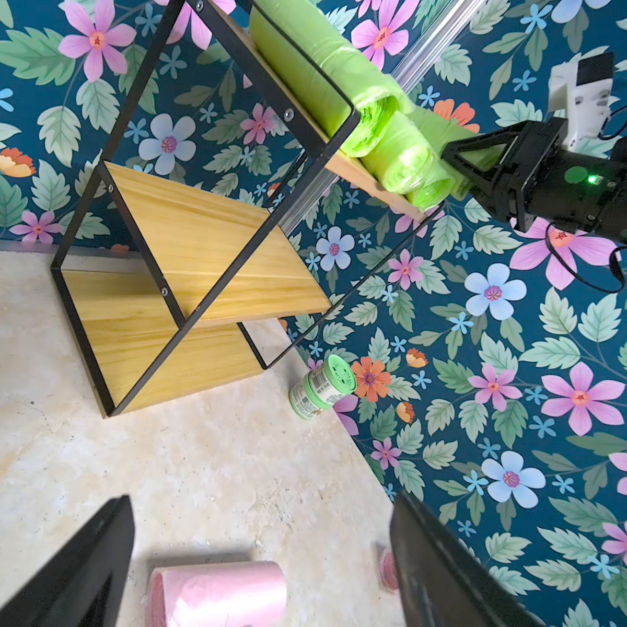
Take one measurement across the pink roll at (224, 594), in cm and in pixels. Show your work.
Physical span ≈ 13.9 cm
Edge pixels: (148, 594), (286, 594)
Apparent span = 286 - 148 = 138 px
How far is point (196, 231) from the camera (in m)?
0.409
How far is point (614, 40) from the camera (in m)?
0.496
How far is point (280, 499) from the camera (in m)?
0.489
